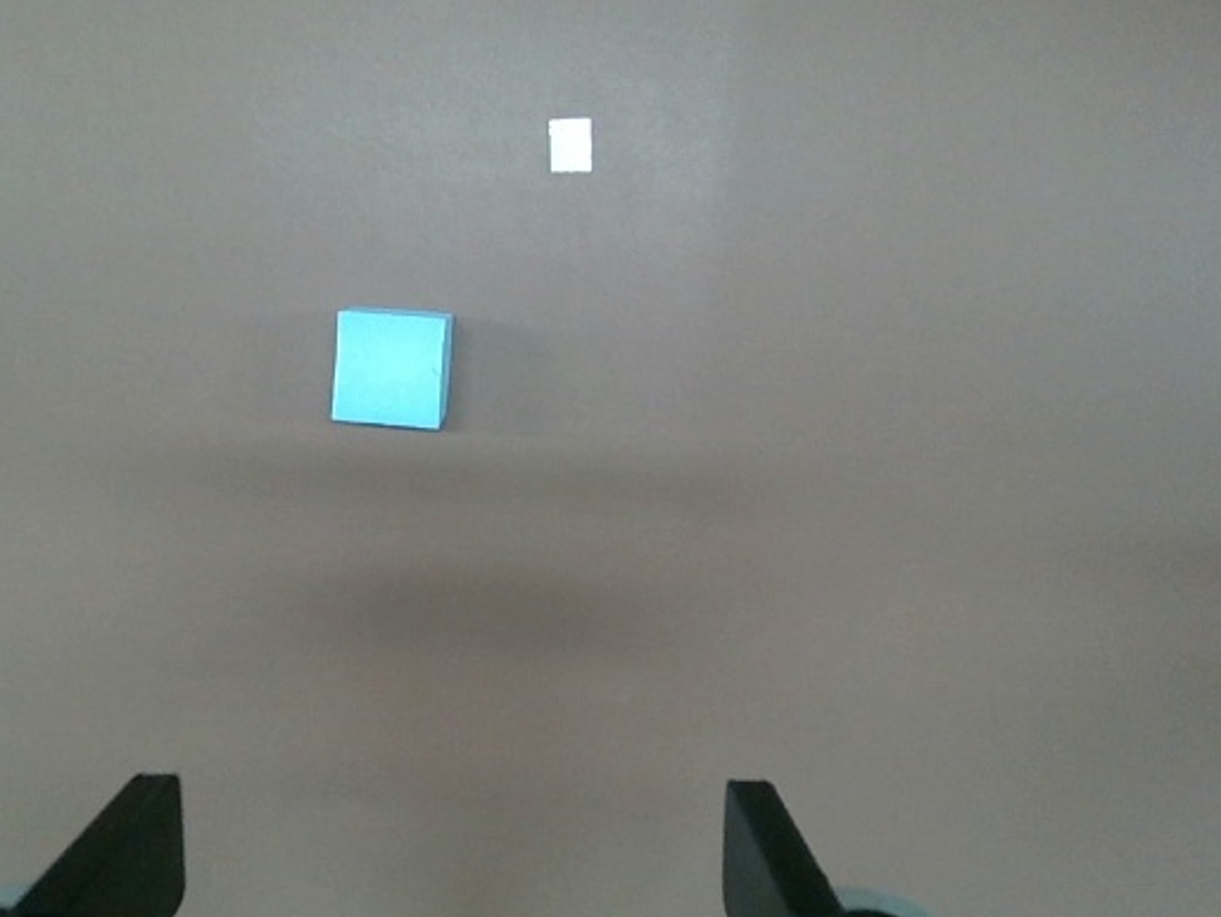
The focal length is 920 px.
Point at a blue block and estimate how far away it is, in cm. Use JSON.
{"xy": [393, 367], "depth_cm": 51.3}
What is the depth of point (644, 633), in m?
0.600
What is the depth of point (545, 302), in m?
0.562
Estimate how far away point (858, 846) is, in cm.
61.9
